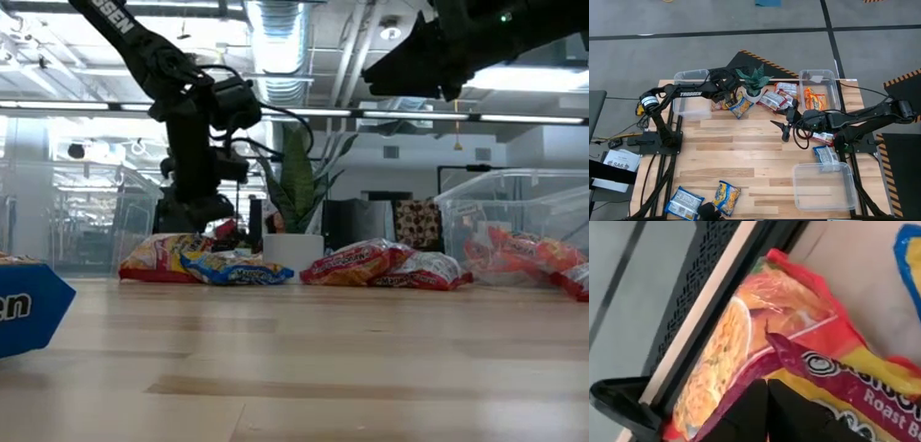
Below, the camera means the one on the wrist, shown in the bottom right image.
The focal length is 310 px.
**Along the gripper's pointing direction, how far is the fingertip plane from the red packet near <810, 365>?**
3.1 centimetres

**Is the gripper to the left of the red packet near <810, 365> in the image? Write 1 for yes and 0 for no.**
1

